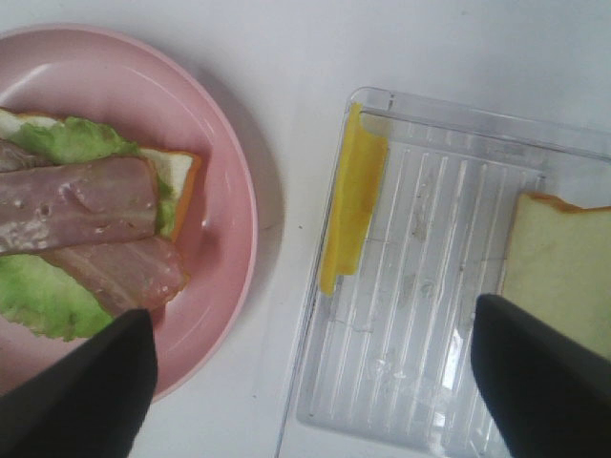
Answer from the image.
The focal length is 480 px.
Ignoring sideways offset, the flat-lying bacon at <100, 200> is ahead of the fingertips along the gripper's pointing direction by 13 cm.
The distance from the fingertips to the plate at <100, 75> is 21 cm.
Relative to my fingers, the flat-lying bacon at <100, 200> is on my left.
